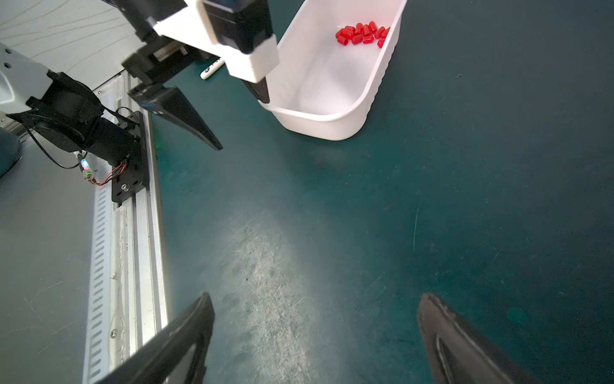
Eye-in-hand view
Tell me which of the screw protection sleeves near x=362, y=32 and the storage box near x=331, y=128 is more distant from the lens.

screw protection sleeves

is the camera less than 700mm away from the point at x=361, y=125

Yes

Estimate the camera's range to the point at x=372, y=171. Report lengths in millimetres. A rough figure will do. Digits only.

291

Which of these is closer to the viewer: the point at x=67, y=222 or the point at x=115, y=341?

point at x=115, y=341

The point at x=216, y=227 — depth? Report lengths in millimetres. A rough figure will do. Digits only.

321

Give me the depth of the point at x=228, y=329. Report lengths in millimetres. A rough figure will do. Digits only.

258

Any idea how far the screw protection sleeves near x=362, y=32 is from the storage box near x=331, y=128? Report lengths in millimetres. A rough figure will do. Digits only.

220

